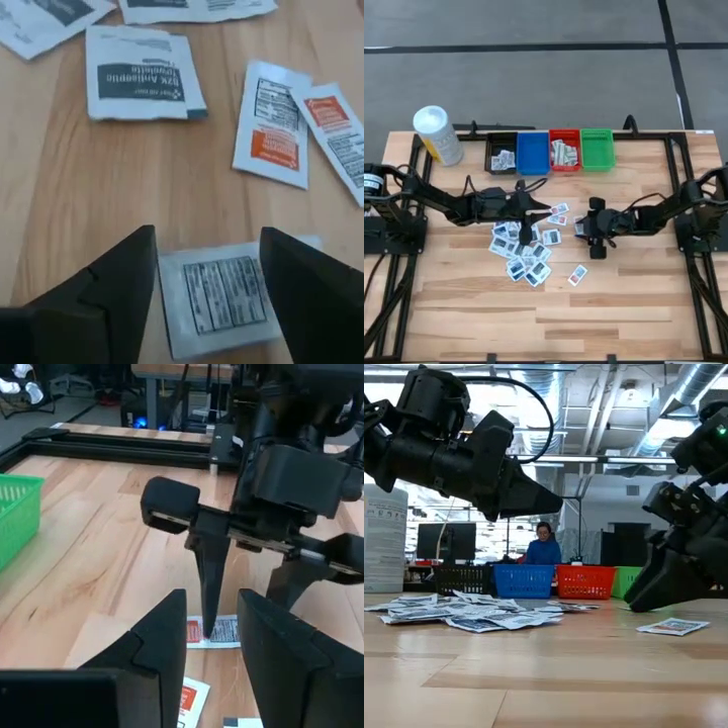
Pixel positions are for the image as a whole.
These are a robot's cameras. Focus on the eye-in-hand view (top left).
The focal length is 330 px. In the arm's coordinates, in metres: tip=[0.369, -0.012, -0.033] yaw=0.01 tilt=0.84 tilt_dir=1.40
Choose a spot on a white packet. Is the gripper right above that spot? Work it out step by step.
White packet: at (225, 293)
Where the gripper would land: (206, 239)
Offset right in the picture: about 0.006 m
Offset up in the picture: about -0.017 m
Picture right, in the arm's axes = (cos(yaw), sin(yaw)) = (cos(0.01), sin(0.01)) = (1.000, 0.010)
Picture up, in the arm's axes = (-sin(yaw), cos(yaw)) = (-0.010, 1.000)
Move = offset right * picture right + offset up * picture up = 0.006 * (1.000, 0.010) + (-0.017) * (-0.010, 1.000) = (0.006, -0.017) m
Goal = tip + move = (0.369, -0.012) + (0.006, -0.017) = (0.375, -0.029) m
Length of the move = sqrt(0.006^2 + (-0.017)^2) = 0.018 m
Lined up (within 0.02 m)? 0.018 < 0.02, so yes
